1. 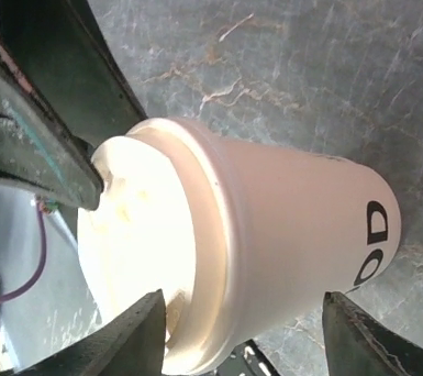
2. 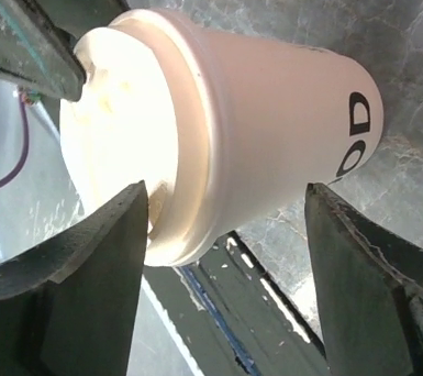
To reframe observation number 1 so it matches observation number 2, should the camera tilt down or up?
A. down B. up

A. down

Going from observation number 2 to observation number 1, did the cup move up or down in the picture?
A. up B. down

B. down

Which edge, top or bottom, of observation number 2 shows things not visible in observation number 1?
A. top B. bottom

B. bottom

